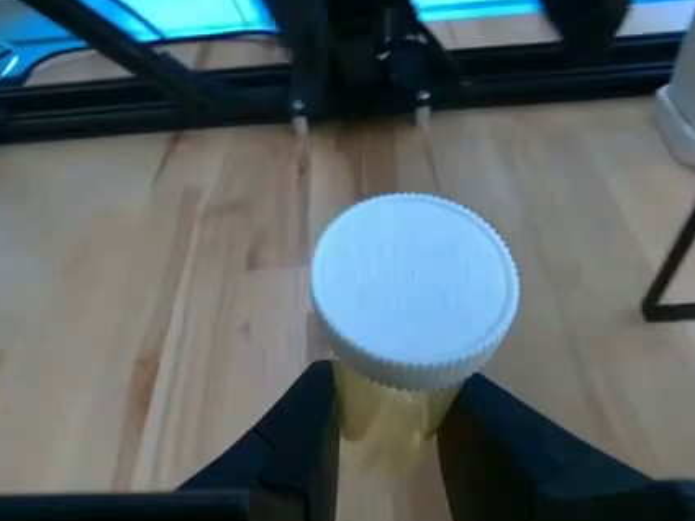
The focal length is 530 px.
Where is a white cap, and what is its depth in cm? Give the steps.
Location: (413, 289)
Edge pixels: (312, 291), (518, 291)
Size in the image = 518 - 312 = 206 px
Physical size ≈ 2.5 cm
Distance = focal length · physical size / size in the image = 530 · 2.5 / 206 = 6.4 cm
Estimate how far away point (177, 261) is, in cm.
37.3
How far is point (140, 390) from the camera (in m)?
0.306
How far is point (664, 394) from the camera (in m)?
0.280
